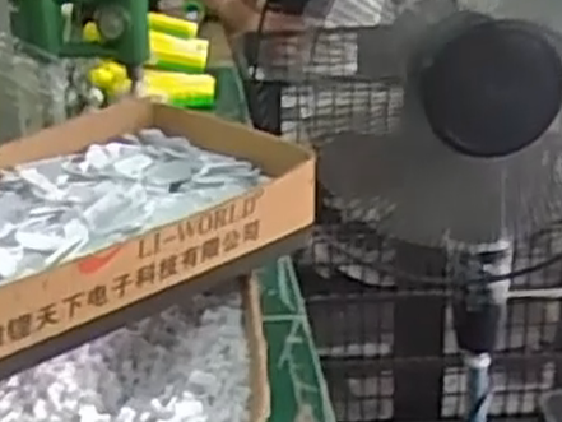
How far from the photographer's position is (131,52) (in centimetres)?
120.9

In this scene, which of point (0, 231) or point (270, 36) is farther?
point (270, 36)

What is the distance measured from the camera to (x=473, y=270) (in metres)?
1.126

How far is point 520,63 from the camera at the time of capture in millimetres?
882

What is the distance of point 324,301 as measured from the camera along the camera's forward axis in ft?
5.660

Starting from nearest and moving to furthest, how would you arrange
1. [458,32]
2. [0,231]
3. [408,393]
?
1. [0,231]
2. [458,32]
3. [408,393]

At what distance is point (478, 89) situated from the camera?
886mm

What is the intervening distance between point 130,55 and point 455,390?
2.976 feet

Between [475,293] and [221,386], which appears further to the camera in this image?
[475,293]

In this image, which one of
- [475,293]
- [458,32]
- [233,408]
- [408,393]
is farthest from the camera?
[408,393]

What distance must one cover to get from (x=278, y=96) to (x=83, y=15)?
505 millimetres

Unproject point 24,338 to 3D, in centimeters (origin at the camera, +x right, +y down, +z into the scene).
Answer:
(-17.2, 8.6, 64.2)

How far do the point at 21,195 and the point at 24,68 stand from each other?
0.425 m

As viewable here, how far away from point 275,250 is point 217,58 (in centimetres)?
131.2

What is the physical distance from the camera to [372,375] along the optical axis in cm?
176.0

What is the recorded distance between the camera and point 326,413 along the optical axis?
2.502 feet

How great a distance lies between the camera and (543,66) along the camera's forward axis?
2.932 feet

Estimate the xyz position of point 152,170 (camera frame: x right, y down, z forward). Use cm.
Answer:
(-11.5, -3.7, 86.3)

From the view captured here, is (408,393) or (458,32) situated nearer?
(458,32)

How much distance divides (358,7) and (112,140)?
40.19 inches

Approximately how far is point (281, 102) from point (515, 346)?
22.94 inches

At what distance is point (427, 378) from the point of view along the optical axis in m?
1.767

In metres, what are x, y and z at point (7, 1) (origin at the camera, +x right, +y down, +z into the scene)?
(-0.334, -0.256, 1.152)
